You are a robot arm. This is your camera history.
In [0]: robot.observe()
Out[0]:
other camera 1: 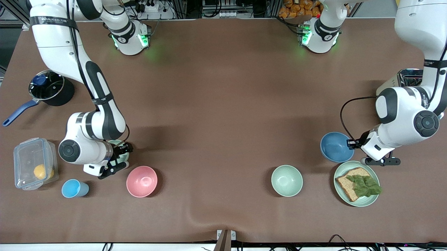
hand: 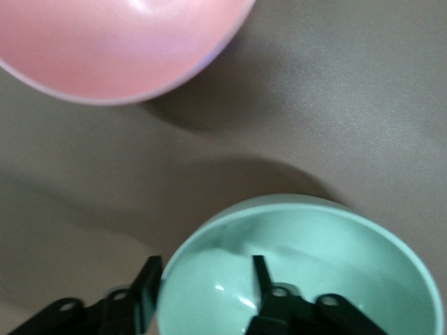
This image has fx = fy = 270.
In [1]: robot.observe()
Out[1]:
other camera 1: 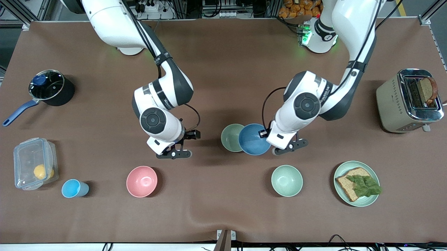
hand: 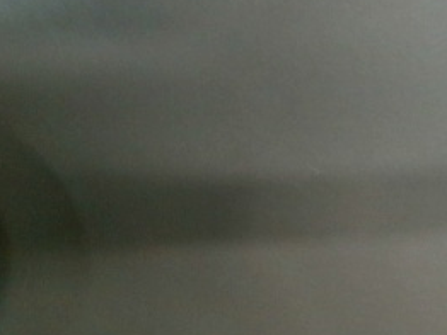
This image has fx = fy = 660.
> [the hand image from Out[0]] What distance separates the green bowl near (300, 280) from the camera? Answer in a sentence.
From where the picture was taken, the green bowl near (300, 280) is about 18.1 centimeters away.
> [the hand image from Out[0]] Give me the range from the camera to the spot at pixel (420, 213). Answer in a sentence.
The spot at pixel (420, 213) has a depth from the camera of 16.0 centimeters.
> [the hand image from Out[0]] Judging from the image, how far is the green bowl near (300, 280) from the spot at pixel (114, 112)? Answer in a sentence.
From the green bowl near (300, 280) to the spot at pixel (114, 112) it is 16.2 centimeters.
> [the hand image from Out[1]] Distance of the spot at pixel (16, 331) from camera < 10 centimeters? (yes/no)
No.
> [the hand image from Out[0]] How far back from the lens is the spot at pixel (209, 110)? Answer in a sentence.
The spot at pixel (209, 110) lies at roughly 15.9 centimeters from the camera.
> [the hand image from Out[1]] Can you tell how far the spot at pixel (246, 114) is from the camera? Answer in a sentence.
By my estimate, the spot at pixel (246, 114) is 27.9 centimeters from the camera.
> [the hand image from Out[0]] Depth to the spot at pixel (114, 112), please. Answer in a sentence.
In camera coordinates, the spot at pixel (114, 112) has a depth of 16.5 centimeters.
